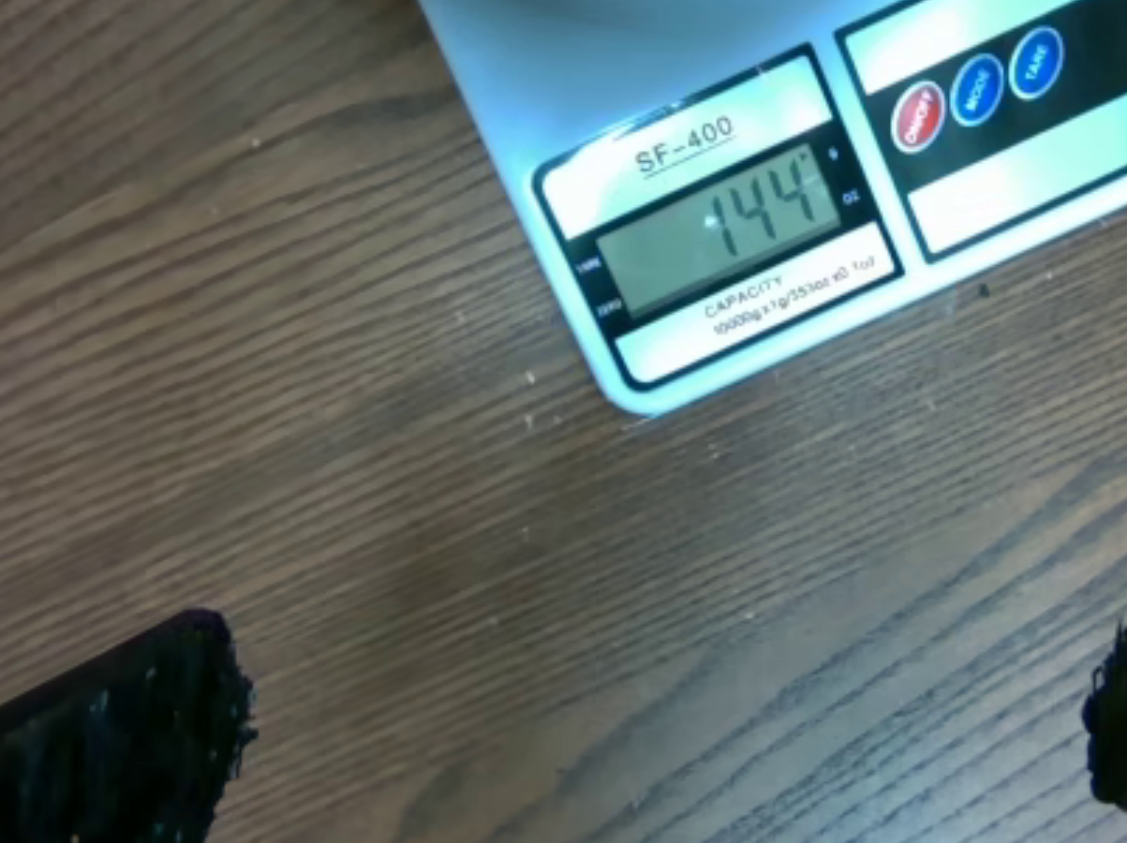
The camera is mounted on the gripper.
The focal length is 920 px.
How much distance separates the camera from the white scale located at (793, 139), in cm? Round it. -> 20 cm
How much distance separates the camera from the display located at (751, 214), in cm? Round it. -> 21 cm
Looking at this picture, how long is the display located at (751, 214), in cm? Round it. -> 5 cm
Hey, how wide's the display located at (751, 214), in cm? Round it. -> 2 cm
